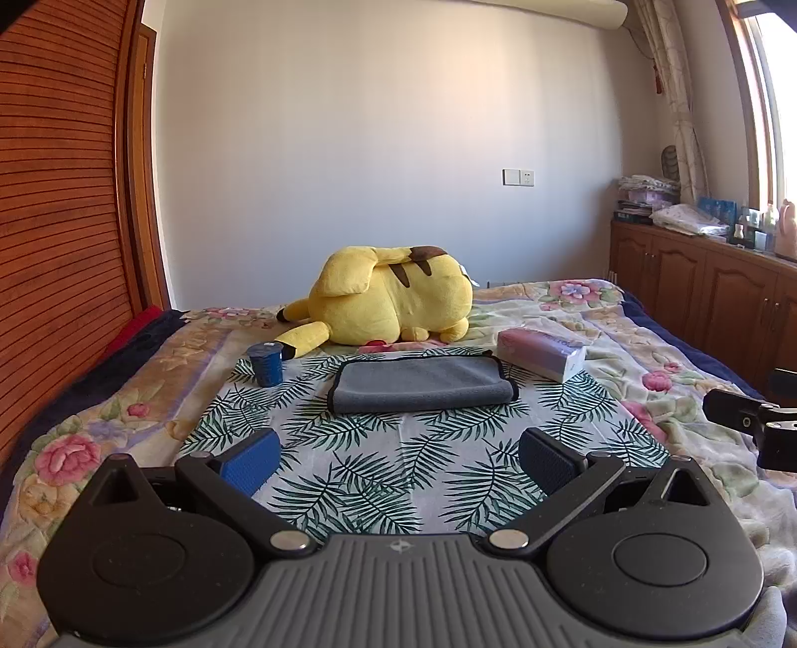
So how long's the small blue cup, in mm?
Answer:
81 mm.
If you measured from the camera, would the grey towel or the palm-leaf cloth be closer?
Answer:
The palm-leaf cloth.
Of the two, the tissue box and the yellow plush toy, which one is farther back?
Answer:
The yellow plush toy.
